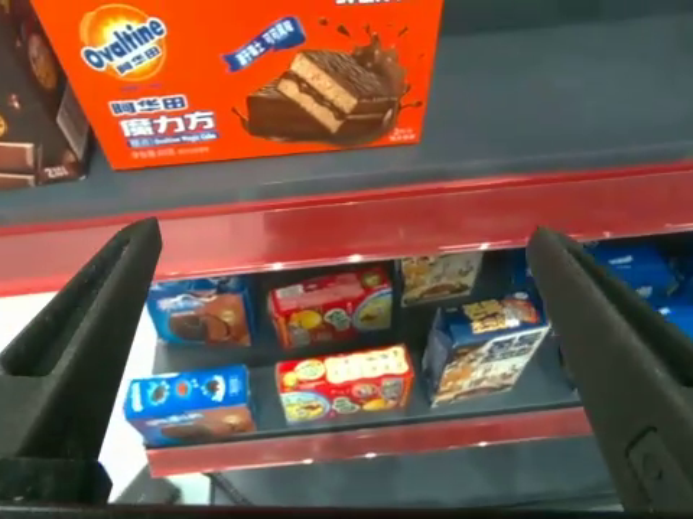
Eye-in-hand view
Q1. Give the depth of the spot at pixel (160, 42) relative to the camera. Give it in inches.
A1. 8.1 inches

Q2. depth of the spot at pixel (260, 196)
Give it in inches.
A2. 9.9 inches

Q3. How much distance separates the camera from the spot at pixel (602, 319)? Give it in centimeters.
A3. 9.9 centimeters

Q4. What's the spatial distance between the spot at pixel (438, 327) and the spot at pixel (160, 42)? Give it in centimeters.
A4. 39.2 centimeters

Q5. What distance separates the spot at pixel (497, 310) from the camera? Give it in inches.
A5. 19.6 inches

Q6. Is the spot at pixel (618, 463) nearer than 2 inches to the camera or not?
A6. no

